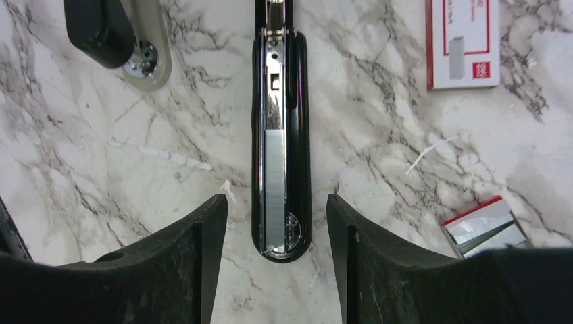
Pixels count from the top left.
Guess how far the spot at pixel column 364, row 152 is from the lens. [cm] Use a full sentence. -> From the viewpoint of this photo, the spot at pixel column 364, row 152 is 19.9 centimetres away.
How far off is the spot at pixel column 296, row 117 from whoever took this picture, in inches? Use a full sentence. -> Seen from the camera, the spot at pixel column 296, row 117 lies at a depth of 7.4 inches.
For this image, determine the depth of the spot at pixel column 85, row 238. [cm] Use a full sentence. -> Relative to the camera, the spot at pixel column 85, row 238 sits at a depth of 23.0 centimetres.
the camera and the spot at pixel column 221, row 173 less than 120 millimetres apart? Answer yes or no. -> No
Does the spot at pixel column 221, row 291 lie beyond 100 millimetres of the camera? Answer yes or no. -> Yes
